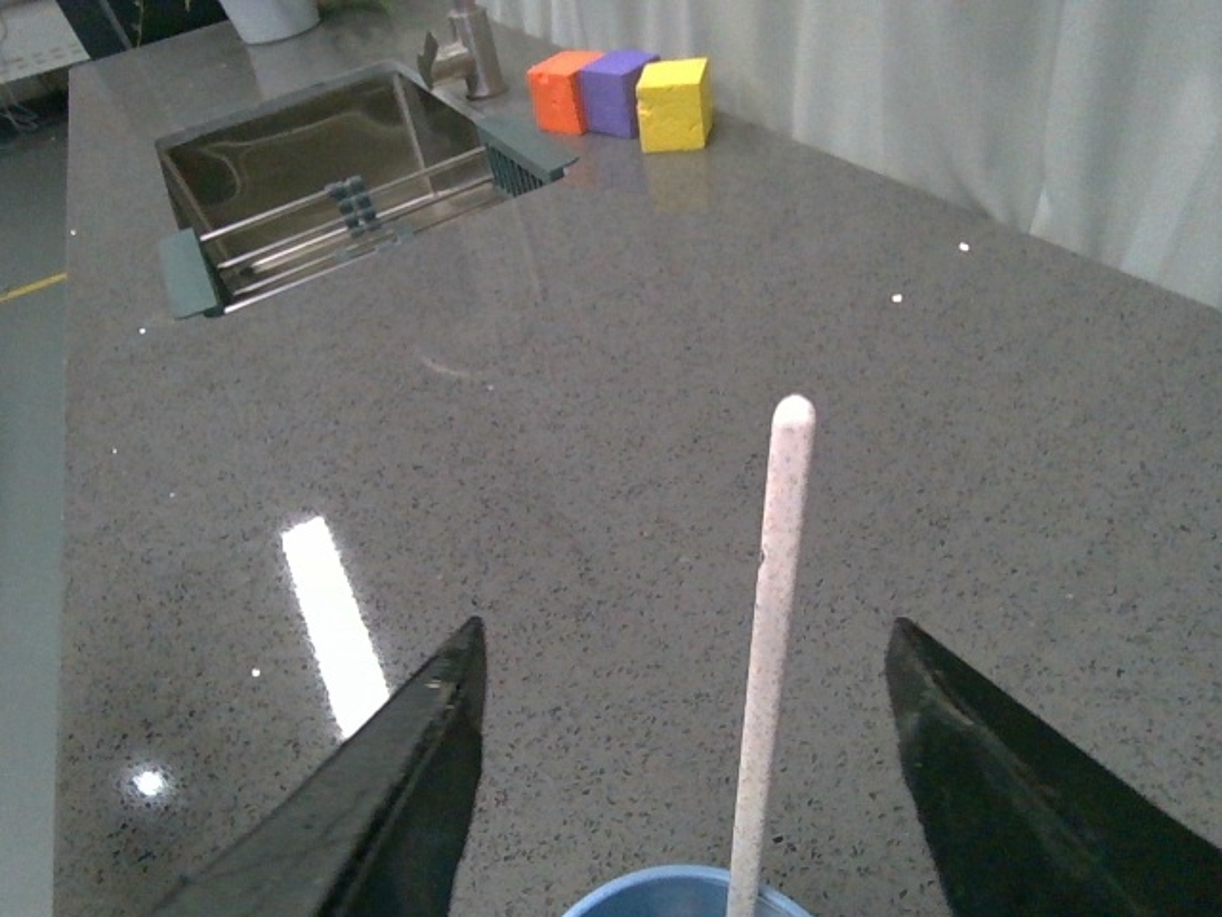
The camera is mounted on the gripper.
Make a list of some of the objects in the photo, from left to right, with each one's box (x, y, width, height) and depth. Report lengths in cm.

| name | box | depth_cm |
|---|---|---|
| metal faucet | [418, 0, 90, 99] | 92.6 |
| white curtain | [485, 0, 737, 306] | 47.9 |
| orange cube | [527, 50, 76, 84] | 78.8 |
| purple cube | [579, 50, 80, 88] | 75.1 |
| yellow cube | [636, 57, 76, 96] | 70.7 |
| white stick | [727, 395, 88, 522] | 10.7 |

